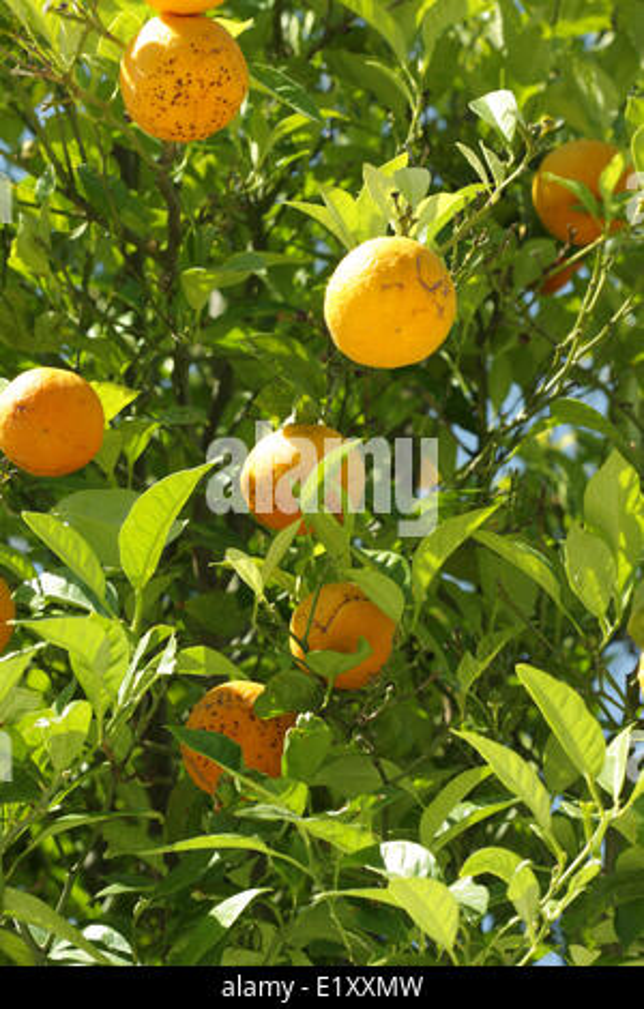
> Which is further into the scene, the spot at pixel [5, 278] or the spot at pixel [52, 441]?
The spot at pixel [5, 278]
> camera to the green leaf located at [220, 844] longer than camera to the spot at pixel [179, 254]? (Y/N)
N
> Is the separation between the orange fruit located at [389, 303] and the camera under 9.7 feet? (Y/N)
Y
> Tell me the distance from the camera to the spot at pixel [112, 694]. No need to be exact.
4 feet
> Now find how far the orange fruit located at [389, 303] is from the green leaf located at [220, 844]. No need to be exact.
1 foot
